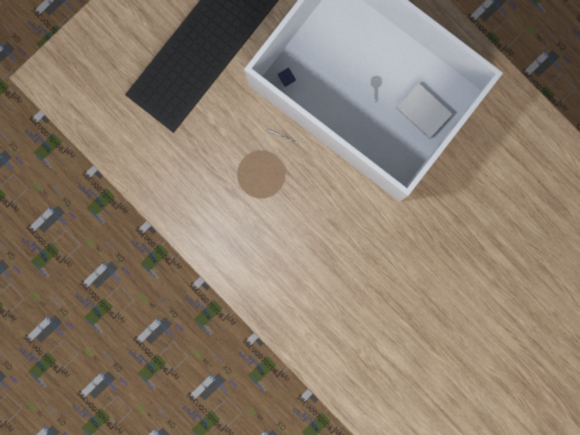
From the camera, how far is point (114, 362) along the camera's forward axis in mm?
3559

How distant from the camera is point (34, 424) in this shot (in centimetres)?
355.5

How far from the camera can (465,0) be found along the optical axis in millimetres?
3590

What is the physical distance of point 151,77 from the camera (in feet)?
8.67

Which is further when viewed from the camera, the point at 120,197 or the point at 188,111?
the point at 120,197

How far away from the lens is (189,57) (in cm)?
264.1

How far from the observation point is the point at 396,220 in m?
2.64

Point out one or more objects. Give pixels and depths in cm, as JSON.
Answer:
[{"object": "box", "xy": [423, 111], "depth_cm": 262.1}, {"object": "coaster", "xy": [261, 174], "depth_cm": 264.1}]

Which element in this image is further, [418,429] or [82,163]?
[82,163]

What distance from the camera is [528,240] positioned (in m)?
2.63

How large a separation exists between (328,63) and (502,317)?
25.42 inches

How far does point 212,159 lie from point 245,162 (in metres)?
0.07

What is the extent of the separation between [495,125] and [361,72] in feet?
0.99

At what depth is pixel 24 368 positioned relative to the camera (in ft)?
11.69

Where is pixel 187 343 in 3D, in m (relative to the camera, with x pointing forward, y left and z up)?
(3.559, 0.291, -0.358)

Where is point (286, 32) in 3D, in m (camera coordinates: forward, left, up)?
(2.523, 0.006, 0.372)

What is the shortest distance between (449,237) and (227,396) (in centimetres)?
114.6

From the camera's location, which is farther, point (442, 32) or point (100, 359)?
point (100, 359)
